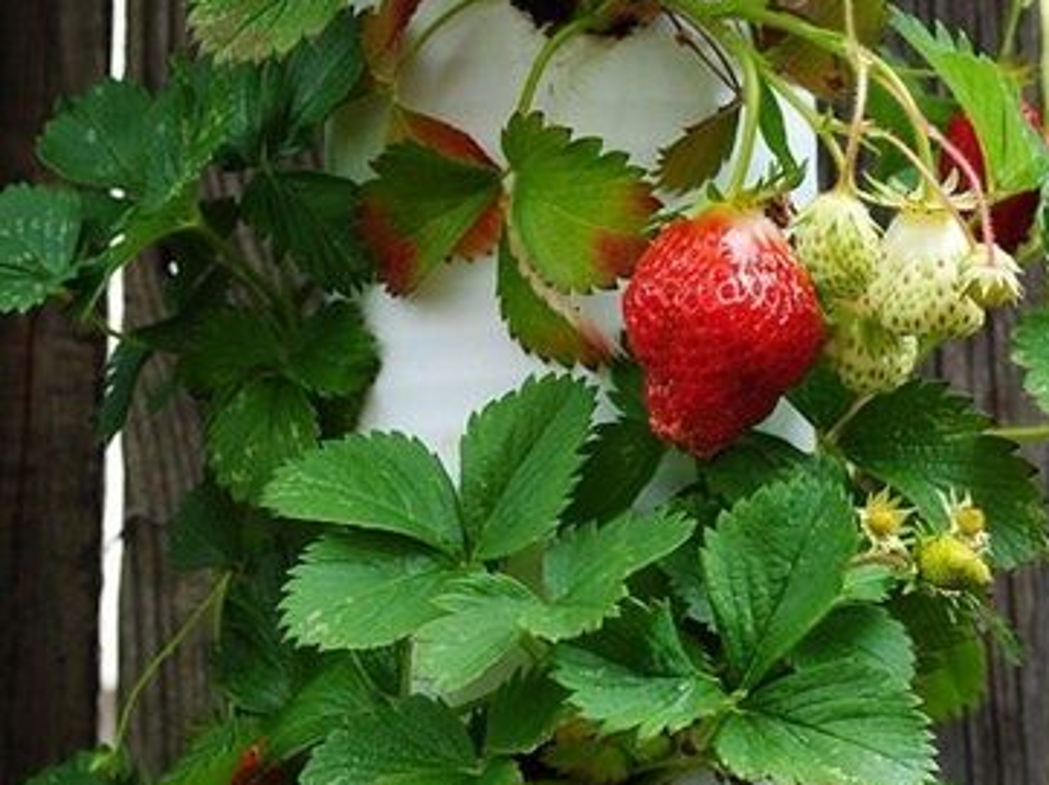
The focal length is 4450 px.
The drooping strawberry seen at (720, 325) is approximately 3.4 centimetres in width.
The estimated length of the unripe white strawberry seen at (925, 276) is 2.2 centimetres.
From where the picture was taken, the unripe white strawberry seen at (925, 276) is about 74.1 centimetres away.
